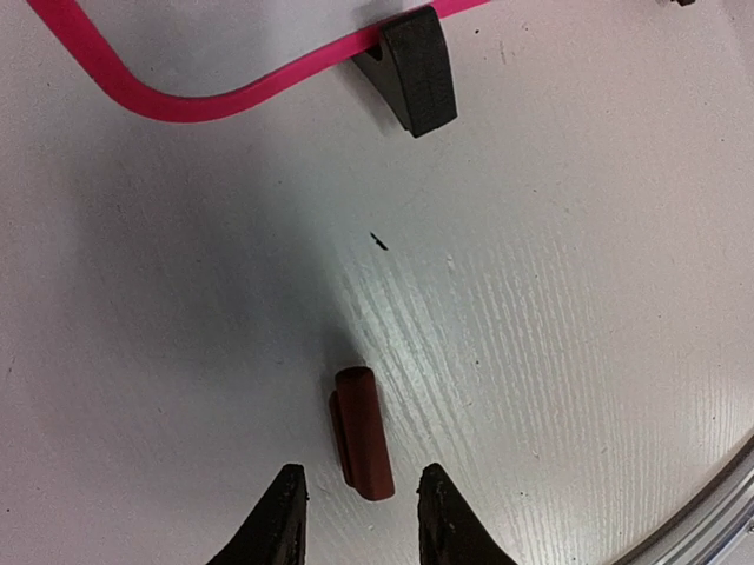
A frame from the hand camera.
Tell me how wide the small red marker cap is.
0.014 metres
